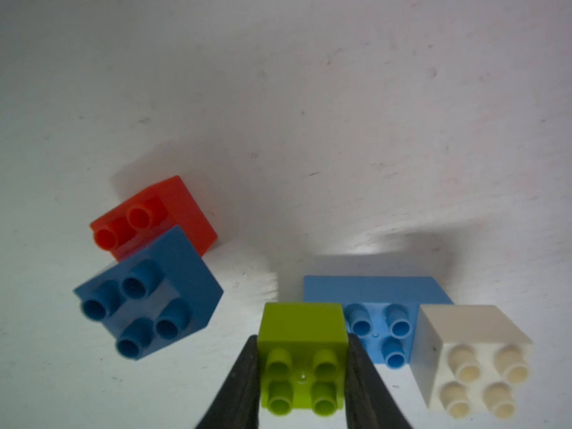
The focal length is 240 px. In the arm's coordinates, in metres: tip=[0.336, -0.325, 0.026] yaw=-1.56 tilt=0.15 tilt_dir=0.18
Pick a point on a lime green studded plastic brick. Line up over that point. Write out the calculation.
Lime green studded plastic brick: at (303, 326)
Where the gripper would land: (305, 347)
Error right in the image ≈ -0.001 m
Error up in the image ≈ 0.014 m
Image right, in the arm's axes = (cos(yaw), sin(yaw)) = (cos(-1.56), sin(-1.56)) = (0.011, -1.000)
Image up, in the arm's axes = (-sin(yaw), cos(yaw)) = (1.000, 0.011)
Move = error right · image right + error up · image up = -0.001 · (0.011, -1.000) + 0.014 · (1.000, 0.011) = (0.014, 0.001) m
New position = tip + move = (0.336, -0.325) + (0.014, 0.001) = (0.350, -0.324) m
Distance to move = √(0.014² + 0.001²) = 0.014 m
Lined up to begin with (within 0.02 m)? 0.014 < 0.02, so yes
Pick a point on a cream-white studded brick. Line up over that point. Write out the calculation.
Cream-white studded brick: at (474, 356)
Where the gripper would land: (305, 347)
Error right in the image ≈ 0.055 m
Error up in the image ≈ 0.010 m (measured parallel to the ground, though from here the point appears below the landing spot)
Image right, in the arm's axes = (cos(yaw), sin(yaw)) = (cos(-1.56), sin(-1.56)) = (0.011, -1.000)
Image up, in the arm's axes = (-sin(yaw), cos(yaw)) = (1.000, 0.011)
Move = error right · image right + error up · image up = 0.055 · (0.011, -1.000) + 0.010 · (1.000, 0.011) = (0.011, -0.055) m
New position = tip + move = (0.336, -0.325) + (0.011, -0.055) = (0.347, -0.380) m
Distance to move = √(0.011² + (-0.055)²) = 0.056 m
Lined up to begin with (within 0.02 m)? 0.056 ≥ 0.02, so no
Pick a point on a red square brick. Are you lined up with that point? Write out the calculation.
Red square brick: at (178, 208)
Where the gripper would land: (305, 347)
Error right in the image ≈ -0.047 m
Error up in the image ≈ 0.052 m
Image right, in the arm's axes = (cos(yaw), sin(yaw)) = (cos(-1.56), sin(-1.56)) = (0.011, -1.000)
Image up, in the arm's axes = (-sin(yaw), cos(yaw)) = (1.000, 0.011)
Move = error right · image right + error up · image up = -0.047 · (0.011, -1.000) + 0.052 · (1.000, 0.011) = (0.051, 0.048) m
New position = tip + move = (0.336, -0.325) + (0.051, 0.048) = (0.387, -0.277) m
Distance to move = √(0.051² + 0.048²) = 0.070 m
Lined up (within 0.02 m)? 0.070 ≥ 0.02, so no
